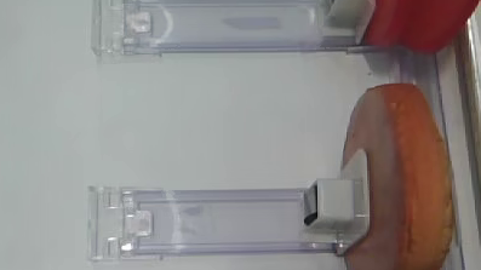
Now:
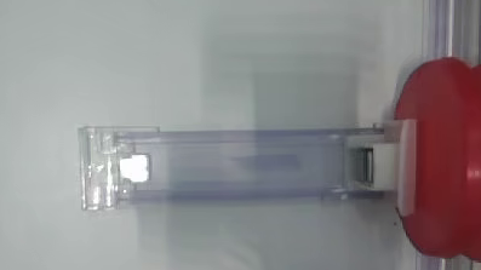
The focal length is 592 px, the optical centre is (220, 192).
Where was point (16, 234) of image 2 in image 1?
[33, 72]
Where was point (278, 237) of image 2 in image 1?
[263, 82]
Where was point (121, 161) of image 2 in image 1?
[127, 16]
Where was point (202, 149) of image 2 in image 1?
[197, 9]
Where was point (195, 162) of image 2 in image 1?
[191, 19]
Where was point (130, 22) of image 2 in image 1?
out of view
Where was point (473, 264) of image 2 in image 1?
[442, 107]
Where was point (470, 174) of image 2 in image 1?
out of view
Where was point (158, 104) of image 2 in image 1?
out of view
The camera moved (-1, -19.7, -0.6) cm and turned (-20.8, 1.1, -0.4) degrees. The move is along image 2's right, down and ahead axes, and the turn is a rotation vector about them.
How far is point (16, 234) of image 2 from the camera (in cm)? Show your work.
Same point in image 1: (33, 72)
Lens distortion: small
Without the rotation = (33, 72) rotated by (20.8, -1.1, 0.4) degrees = (-9, -185)
Parallax in y = -185 - 234 = -419 px
Pixels from centre = -185 - 192 = -377 px
Depth = (focal length * move down - pixels from centre * move ahead) / parallax = (592 * (-19.7) - (-377) * (-0.6)) / (-419) = (-11662.4 - 226.2) / (-419) = -11888.6 / (-419) = 28.4 cm
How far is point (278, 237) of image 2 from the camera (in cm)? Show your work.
Same point in image 1: (263, 82)
Lens distortion: small
Without the rotation = (263, 82) rotated by (20.8, -1.1, 0.4) degrees = (259, -168)
Parallax in y = -168 - 237 = -405 px
Pixels from centre = -168 - 192 = -360 px
Depth = (focal length * move down - pixels from centre * move ahead) / parallax = (592 * (-19.7) - (-360) * (-0.6)) / (-405) = (-11662.4 - 216) / (-405) = -11878.4 / (-405) = 29.3 cm
